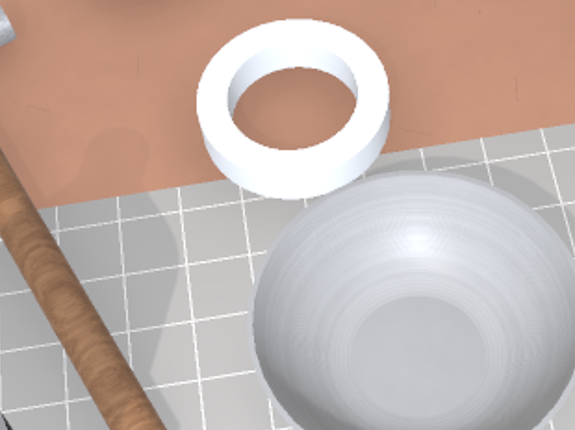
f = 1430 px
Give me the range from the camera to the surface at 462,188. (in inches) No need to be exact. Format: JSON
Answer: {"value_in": 30}
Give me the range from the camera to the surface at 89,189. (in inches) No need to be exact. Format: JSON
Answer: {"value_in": 33}
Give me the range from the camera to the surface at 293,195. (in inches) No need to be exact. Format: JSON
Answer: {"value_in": 32}
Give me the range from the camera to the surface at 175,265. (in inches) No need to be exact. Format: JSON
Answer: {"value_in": 32}
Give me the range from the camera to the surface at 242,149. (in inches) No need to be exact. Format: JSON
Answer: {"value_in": 32}
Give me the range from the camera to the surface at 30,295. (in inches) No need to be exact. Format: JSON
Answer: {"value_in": 32}
